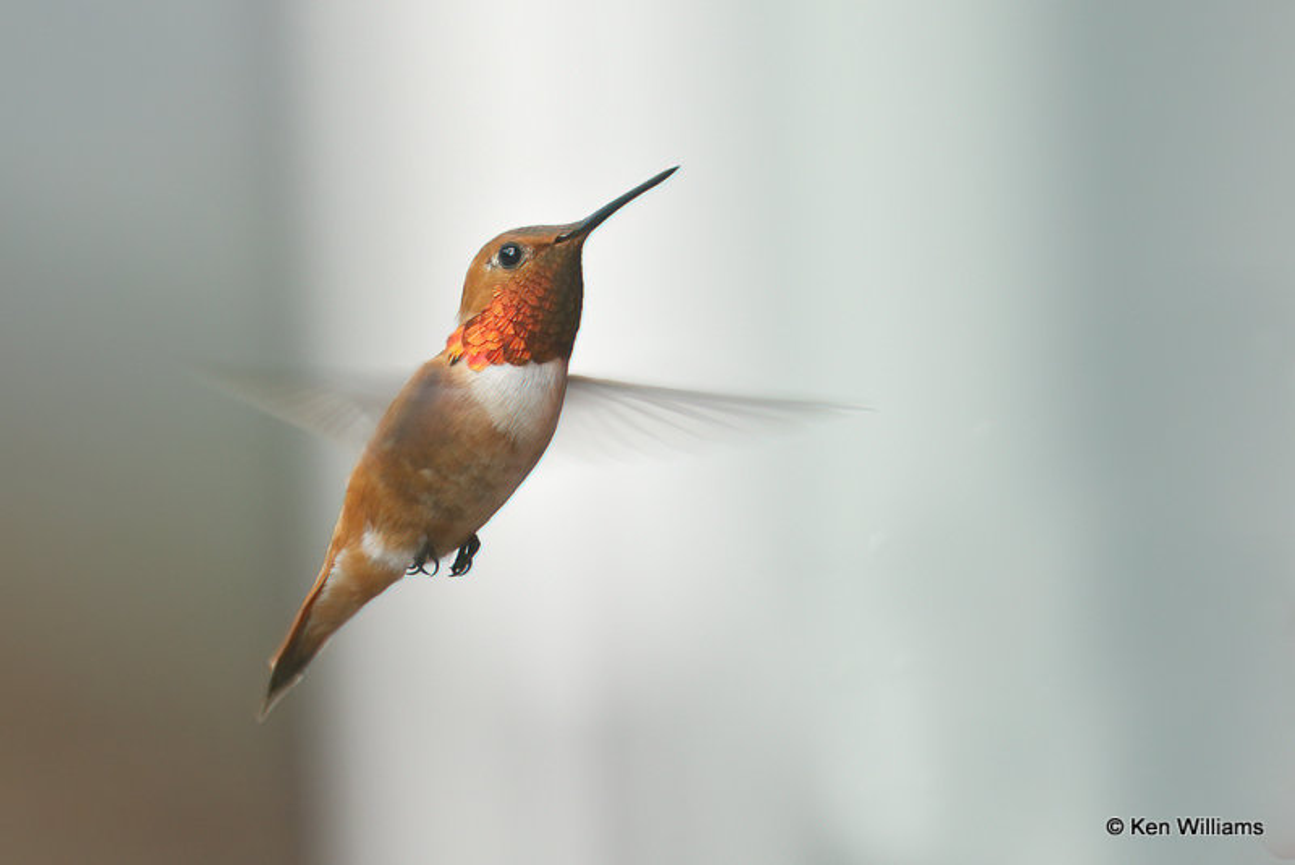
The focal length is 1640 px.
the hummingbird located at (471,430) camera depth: 0.193 m
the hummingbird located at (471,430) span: 0.082 m
